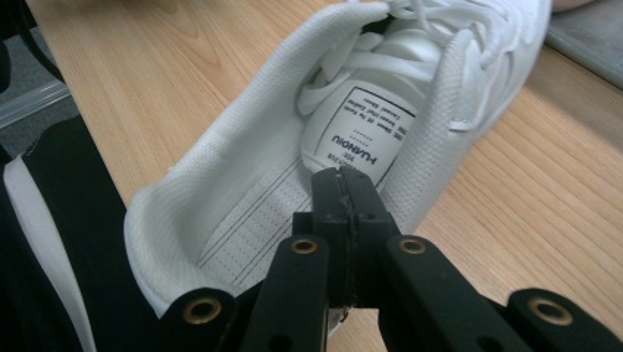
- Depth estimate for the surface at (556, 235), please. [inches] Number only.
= 7
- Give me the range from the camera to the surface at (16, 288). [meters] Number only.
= 0.22
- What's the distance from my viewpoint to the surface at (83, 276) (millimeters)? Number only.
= 219
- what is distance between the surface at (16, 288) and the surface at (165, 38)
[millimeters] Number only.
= 208
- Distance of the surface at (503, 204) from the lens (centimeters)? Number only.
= 18
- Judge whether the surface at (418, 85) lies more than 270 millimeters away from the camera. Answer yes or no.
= no
